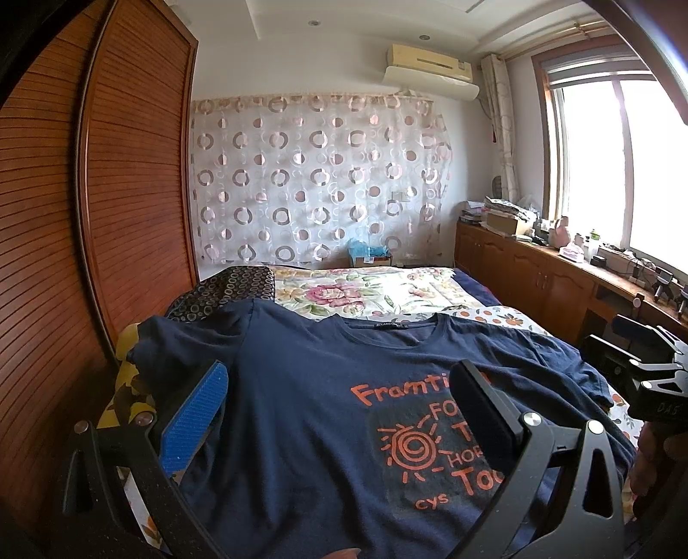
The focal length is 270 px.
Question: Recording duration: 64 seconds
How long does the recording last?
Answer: The recording lasts 64 seconds.

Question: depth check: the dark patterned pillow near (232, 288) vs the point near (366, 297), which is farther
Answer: Probably the point near (366, 297).

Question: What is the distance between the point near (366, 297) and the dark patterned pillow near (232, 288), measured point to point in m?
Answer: Around 0.809 meters.

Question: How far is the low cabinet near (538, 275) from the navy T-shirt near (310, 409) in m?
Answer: The distance is about 1.619 meters.

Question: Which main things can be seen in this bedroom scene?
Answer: Shirt, bed, curtains, window, wooden cabinets, air conditioner, gripper

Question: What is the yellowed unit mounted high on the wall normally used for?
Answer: Cooling or heating the room

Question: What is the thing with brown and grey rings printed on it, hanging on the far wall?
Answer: It is a pale, sheer curtain.

